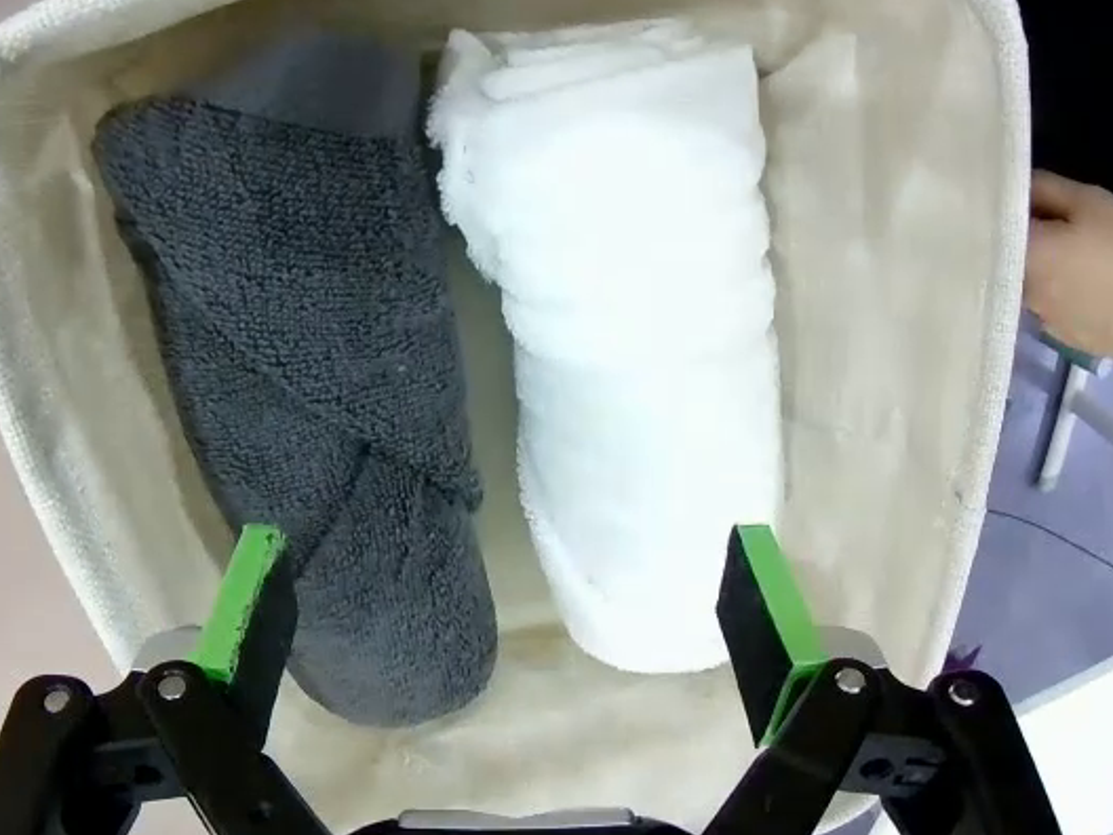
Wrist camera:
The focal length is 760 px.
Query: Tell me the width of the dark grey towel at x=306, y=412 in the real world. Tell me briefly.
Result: Around 0.074m, I'd say.
